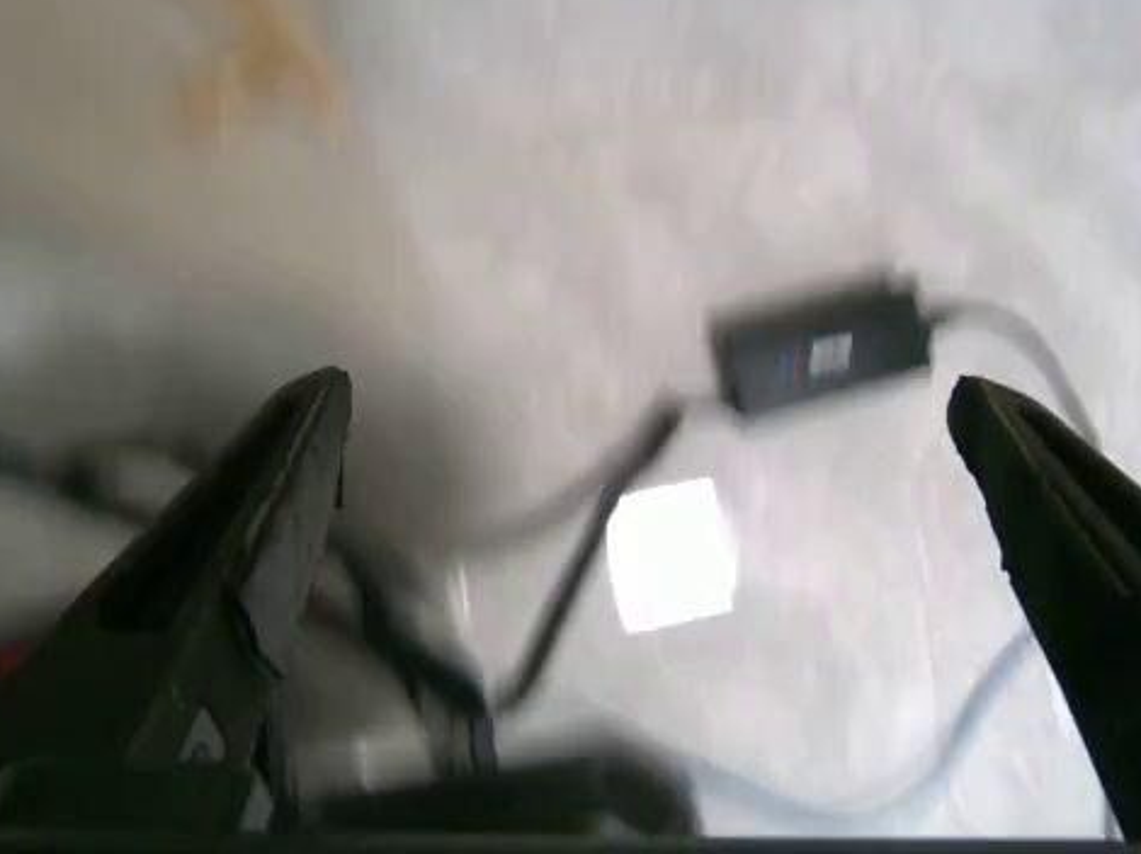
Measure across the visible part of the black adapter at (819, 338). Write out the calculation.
True size ≈ 9.8 cm
Endpoints: (809, 297), (833, 391)
Size in pixels = sqrt((833 - 809)^2 + (391 - 297)^2) = 97 px
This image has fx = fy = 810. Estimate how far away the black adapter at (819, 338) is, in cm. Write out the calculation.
Distance from the camera = focal length * true size / size in pixels = 810 * 9.8 / 97 = 81.8 cm
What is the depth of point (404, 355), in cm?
77.0
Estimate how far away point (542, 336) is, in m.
0.775
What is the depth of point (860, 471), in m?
0.808
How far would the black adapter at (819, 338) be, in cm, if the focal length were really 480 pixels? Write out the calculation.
Distance from the camera = focal length * true size / size in pixels = 480 * 9.8 / 97 = 48.5 cm
